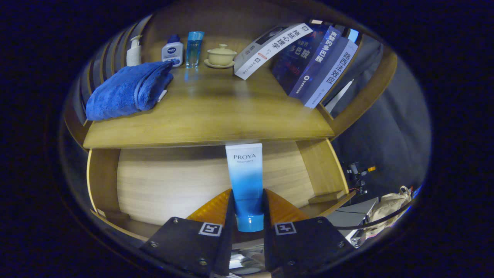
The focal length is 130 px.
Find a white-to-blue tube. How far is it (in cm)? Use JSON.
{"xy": [245, 181], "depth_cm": 13.3}
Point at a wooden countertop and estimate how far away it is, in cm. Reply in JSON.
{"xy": [216, 116], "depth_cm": 18.1}
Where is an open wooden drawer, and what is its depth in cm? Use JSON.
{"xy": [166, 181], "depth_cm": 19.2}
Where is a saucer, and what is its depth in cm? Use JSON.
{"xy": [219, 66], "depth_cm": 26.7}
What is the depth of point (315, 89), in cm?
22.0
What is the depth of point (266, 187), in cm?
23.7
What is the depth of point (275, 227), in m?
0.06
